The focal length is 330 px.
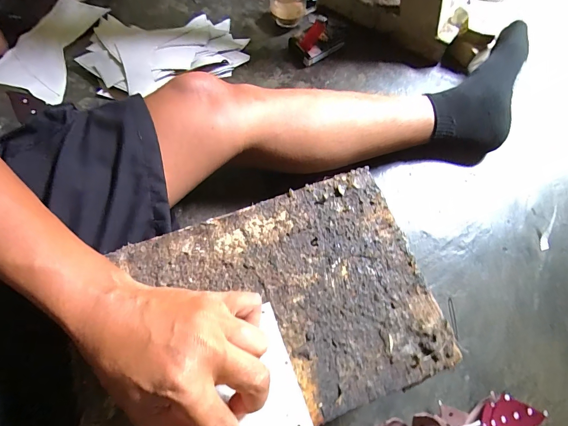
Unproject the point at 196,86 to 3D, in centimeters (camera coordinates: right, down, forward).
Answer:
(-10.2, -14.8, 38.2)

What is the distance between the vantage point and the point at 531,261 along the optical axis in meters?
0.491

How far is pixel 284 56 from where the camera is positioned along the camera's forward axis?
2.037 ft

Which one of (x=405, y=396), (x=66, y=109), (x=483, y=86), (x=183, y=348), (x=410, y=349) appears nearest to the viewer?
(x=183, y=348)

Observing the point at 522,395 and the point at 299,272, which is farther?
the point at 522,395

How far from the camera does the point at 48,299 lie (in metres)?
0.229

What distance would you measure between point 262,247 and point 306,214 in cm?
5.5

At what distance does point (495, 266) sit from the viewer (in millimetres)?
488

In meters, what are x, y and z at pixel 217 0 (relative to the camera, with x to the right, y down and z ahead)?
(-0.139, -0.442, 0.683)

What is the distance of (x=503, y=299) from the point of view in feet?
1.541

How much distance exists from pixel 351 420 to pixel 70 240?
1.215 feet

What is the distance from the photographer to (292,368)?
266mm

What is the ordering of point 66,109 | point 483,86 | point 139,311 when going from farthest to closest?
point 483,86 > point 66,109 > point 139,311

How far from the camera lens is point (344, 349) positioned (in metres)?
0.273

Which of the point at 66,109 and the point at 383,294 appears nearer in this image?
the point at 383,294

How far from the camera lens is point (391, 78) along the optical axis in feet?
2.030

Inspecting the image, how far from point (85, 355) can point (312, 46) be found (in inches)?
23.23

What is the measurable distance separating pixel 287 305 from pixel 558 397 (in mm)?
404

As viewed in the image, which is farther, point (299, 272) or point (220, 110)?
point (220, 110)

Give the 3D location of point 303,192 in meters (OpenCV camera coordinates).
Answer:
(0.019, -0.021, 0.330)

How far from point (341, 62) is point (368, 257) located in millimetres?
457

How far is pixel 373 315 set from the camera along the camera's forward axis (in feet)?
0.935

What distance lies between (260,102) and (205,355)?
0.310m
